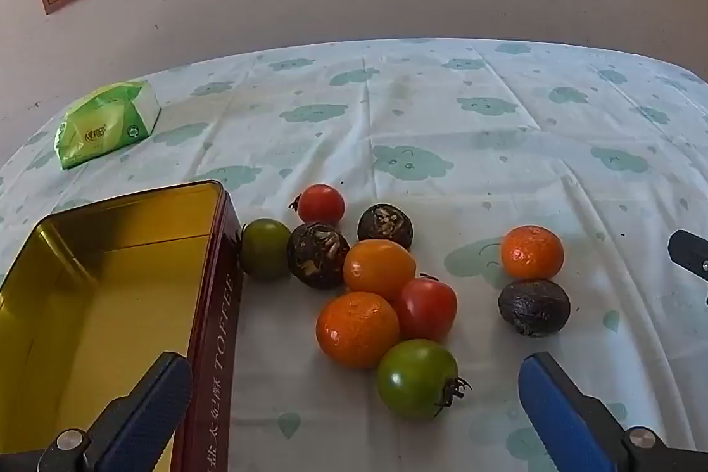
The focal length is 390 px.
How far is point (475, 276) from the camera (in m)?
0.27
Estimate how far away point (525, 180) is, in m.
0.36
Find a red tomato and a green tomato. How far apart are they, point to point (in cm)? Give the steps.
Red tomato: at (426, 305), depth: about 22.3 cm
Green tomato: at (419, 382), depth: about 18.6 cm
Gap in the image plane: about 3.5 cm
Depth gap = 22.3 - 18.6 = 3.7 cm
Total distance = sqrt(gap in the image plane^2 + depth gap^2) = sqrt(3.5^2 + 3.7^2) = 5.1 cm
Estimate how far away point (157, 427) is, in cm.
8.0
